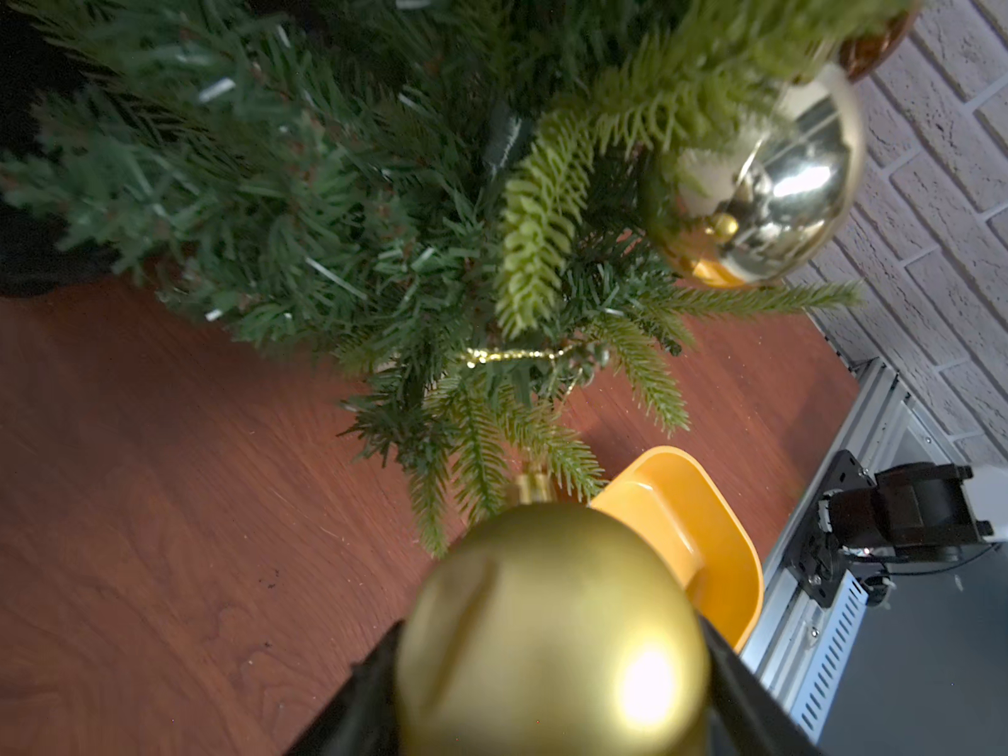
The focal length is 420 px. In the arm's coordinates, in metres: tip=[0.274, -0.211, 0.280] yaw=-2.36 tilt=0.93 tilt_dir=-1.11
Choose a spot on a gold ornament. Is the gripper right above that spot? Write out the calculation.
Gold ornament: pixel (761, 203)
Spot straight below the gripper: (553, 630)
Gap right in the image ~ 0.036 m
Gap up in the image ~ 0.089 m
Image right, in the arm's axes = (cos(yaw), sin(yaw)) = (cos(-2.36), sin(-2.36)) = (-0.710, -0.704)
Image up, in the arm's axes = (-sin(yaw), cos(yaw)) = (0.704, -0.710)
Move = gap right * image right + gap up * image up = 0.036 * (-0.710, -0.704) + 0.089 * (0.704, -0.710) = (0.037, -0.089) m
Target = tip + move = (0.274, -0.211) + (0.037, -0.089) = (0.311, -0.300) m
Length of the move = sqrt(0.037**2 + (-0.089)**2) = 0.096 m
Lined up (within 0.02 m)? 0.096 >= 0.02, so no
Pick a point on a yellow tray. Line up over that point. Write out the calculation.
Yellow tray: pixel (664, 497)
Spot straight below the gripper: (553, 630)
Gap right in the image ~ 0.231 m
Gap up in the image ~ 0.081 m
Image right, in the arm's axes = (cos(yaw), sin(yaw)) = (cos(-2.36), sin(-2.36)) = (-0.710, -0.704)
Image up, in the arm's axes = (-sin(yaw), cos(yaw)) = (0.704, -0.710)
Move = gap right * image right + gap up * image up = 0.231 * (-0.710, -0.704) + 0.081 * (0.704, -0.710) = (-0.107, -0.220) m
Target = tip + move = (0.274, -0.211) + (-0.107, -0.220) = (0.167, -0.431) m
Length of the move = sqrt((-0.107)**2 + (-0.220)**2) = 0.245 m
Lined up before moving (within 0.02 m)? 0.245 >= 0.02, so no
